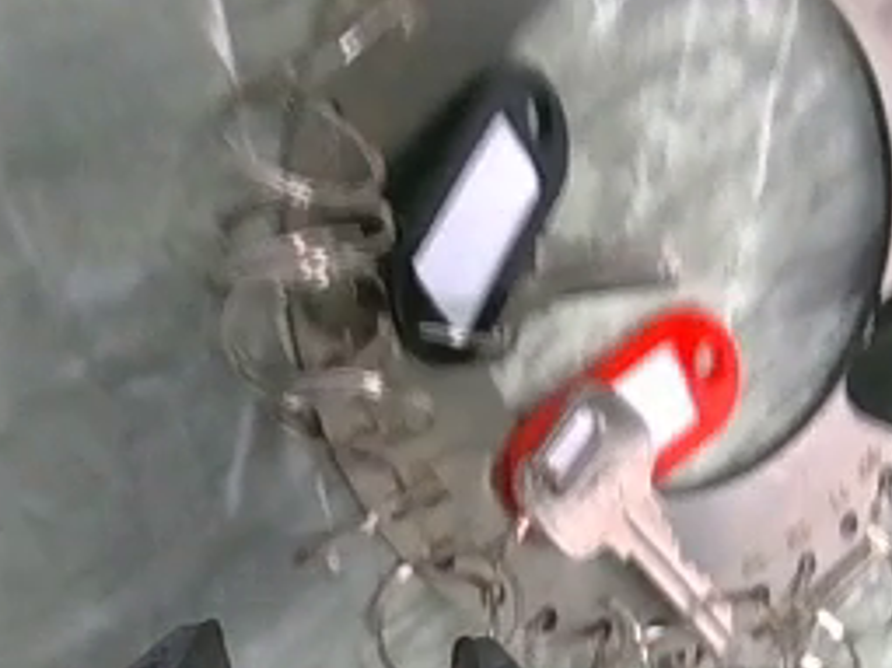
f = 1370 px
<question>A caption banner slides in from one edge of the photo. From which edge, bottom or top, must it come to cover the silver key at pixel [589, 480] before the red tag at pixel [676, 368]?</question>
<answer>bottom</answer>
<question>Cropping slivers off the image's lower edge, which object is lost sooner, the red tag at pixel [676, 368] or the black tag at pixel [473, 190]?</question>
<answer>the red tag</answer>
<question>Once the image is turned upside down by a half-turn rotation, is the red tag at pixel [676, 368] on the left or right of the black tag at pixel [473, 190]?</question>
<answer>left</answer>
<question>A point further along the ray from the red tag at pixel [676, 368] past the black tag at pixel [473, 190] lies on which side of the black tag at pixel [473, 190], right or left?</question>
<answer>left</answer>
